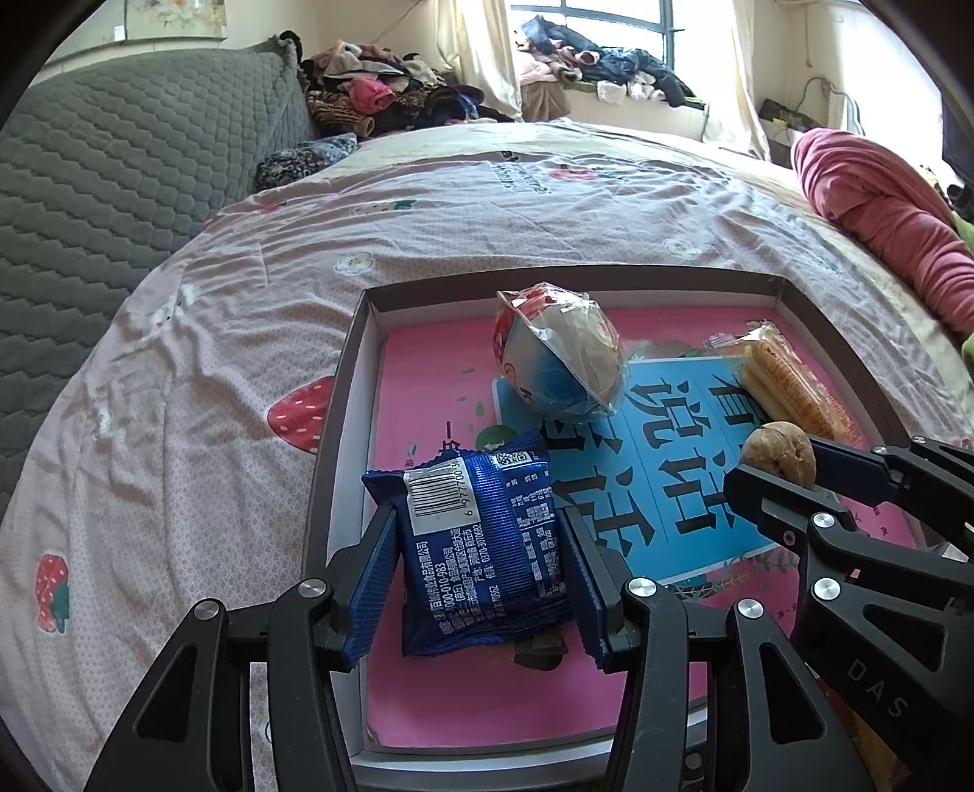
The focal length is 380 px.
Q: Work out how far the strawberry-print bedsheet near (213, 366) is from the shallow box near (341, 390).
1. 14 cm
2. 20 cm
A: 1
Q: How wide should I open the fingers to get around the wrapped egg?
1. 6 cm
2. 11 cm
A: 1
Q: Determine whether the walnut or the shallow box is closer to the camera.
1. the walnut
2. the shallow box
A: 1
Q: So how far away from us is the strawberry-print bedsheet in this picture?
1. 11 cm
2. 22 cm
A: 2
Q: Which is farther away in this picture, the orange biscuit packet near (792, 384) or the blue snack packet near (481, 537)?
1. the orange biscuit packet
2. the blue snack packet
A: 1
